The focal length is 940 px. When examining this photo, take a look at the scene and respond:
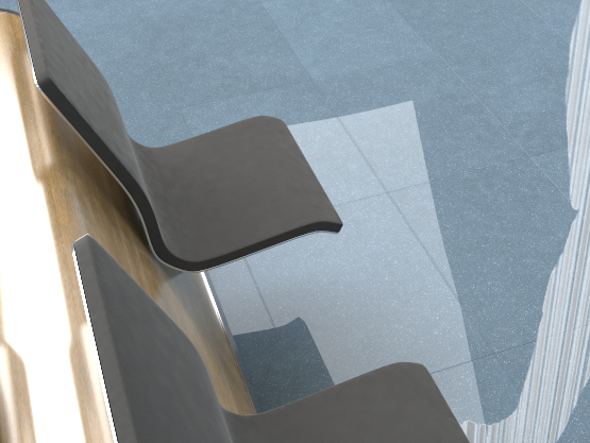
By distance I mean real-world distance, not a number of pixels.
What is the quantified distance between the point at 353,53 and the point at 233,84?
1.58 feet

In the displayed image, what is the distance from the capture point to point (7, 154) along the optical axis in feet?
5.86

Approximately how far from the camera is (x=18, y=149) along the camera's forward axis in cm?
180

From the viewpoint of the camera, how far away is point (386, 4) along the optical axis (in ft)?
12.8

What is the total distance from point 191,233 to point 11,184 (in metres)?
0.57

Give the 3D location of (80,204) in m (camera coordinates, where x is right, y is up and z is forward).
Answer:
(-0.39, 0.03, 1.75)

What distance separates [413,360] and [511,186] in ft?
2.63

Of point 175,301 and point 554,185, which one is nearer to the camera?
point 175,301

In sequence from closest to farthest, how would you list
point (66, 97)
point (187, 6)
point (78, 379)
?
point (78, 379) < point (66, 97) < point (187, 6)

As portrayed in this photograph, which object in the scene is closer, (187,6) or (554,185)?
(554,185)

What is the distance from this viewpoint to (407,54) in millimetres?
3580

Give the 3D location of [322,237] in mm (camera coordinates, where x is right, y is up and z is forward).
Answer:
(82, -47, 2771)

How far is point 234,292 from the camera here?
2.61 meters

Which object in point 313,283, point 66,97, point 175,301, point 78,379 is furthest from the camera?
point 313,283

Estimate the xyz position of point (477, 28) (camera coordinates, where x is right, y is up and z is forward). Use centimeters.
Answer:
(72, 76, 371)

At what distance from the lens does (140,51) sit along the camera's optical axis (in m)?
3.73

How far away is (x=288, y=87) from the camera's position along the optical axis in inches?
136

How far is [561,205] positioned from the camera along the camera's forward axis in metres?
2.80

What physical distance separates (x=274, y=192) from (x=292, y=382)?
476mm

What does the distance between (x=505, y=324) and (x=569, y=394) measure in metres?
0.51

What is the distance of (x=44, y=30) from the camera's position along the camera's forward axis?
1.99 meters

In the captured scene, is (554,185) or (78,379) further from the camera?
(554,185)

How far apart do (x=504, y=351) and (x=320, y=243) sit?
0.66 metres
